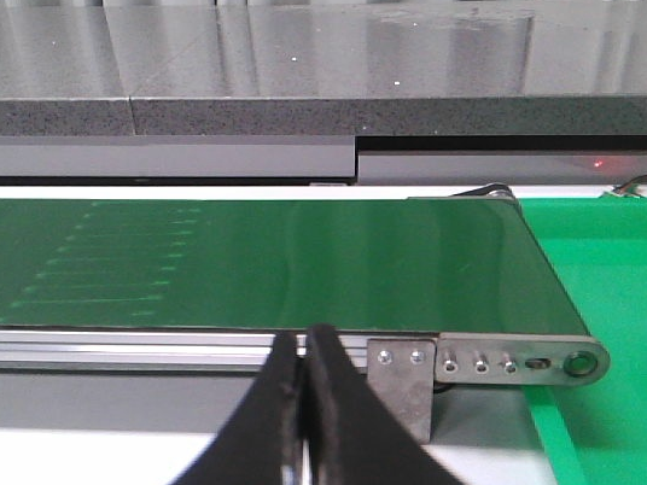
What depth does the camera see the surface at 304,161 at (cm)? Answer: roughly 60.6 cm
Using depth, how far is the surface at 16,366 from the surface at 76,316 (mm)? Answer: roughly 44 mm
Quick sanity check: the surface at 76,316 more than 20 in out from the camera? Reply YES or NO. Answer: NO
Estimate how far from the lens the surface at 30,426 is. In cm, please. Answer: roughly 34.0 cm
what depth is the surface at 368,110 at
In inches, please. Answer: roughly 22.2 in
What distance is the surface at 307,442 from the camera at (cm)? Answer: roughly 9.5 cm
